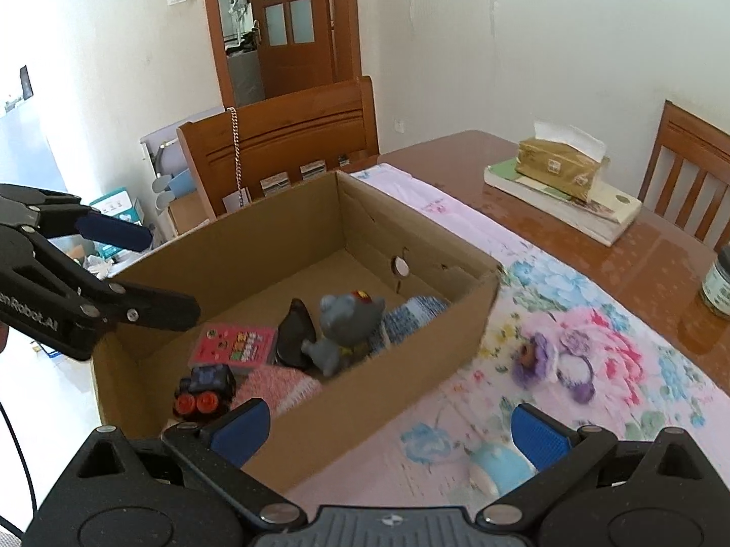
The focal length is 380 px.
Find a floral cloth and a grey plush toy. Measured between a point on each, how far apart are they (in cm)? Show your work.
Floral cloth: at (603, 368), depth ≈ 32.7 cm
Grey plush toy: at (350, 318), depth ≈ 28.9 cm
Offset across the image ≈ 24.4 cm
Depth offset = 32.7 - 28.9 = 3.8 cm
Distance = sqrt(offset across the image^2 + depth offset^2) = sqrt(24.4^2 + 3.8^2) = 24.7 cm
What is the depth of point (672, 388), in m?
0.302
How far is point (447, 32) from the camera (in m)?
1.322
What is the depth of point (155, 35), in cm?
103.1
